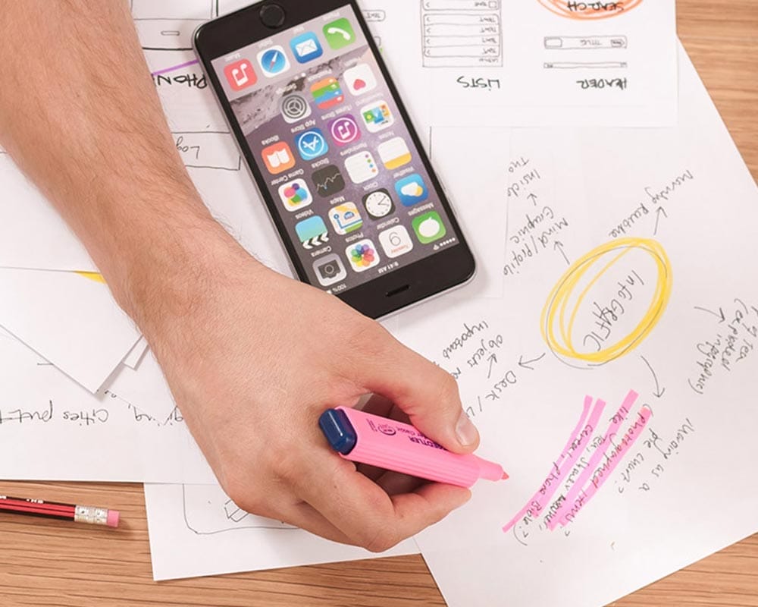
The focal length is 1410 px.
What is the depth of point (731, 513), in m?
0.567
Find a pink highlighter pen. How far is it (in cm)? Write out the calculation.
Pixel: (400, 449)
Endpoints: (318, 422), (506, 478)
Size in pixels = sqrt((506 - 318)^2 + (478 - 422)^2) = 196 px
Actual size ≈ 6.9 cm
Depth = focal length * actual size / size in pixels = 1410 * 6.9 / 196 = 49.6 cm
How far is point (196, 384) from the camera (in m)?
0.506
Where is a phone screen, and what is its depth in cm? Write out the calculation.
Pixel: (334, 151)
Endpoints: (277, 33), (393, 269)
Size in pixels = sqrt((393 - 277)^2 + (269 - 33)^2) = 263 px
Actual size ≈ 10.7 cm
Depth = focal length * actual size / size in pixels = 1410 * 10.7 / 263 = 57.4 cm
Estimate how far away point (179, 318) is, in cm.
51.2
